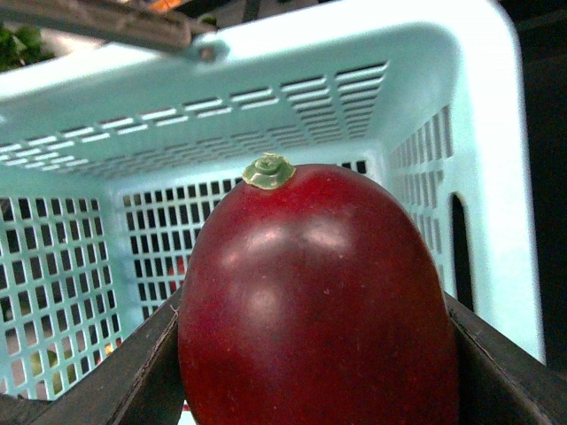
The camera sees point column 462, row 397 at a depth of 79 mm.
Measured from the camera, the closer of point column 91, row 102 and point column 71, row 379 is point column 91, row 102.
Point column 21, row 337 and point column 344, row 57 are 327 mm apart.
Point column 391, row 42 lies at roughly 151 mm from the camera.
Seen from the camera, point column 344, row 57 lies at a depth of 159 mm.
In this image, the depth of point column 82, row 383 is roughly 63 mm.
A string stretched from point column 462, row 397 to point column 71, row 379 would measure 373 mm.
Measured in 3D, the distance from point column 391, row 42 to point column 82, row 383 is 160 mm.
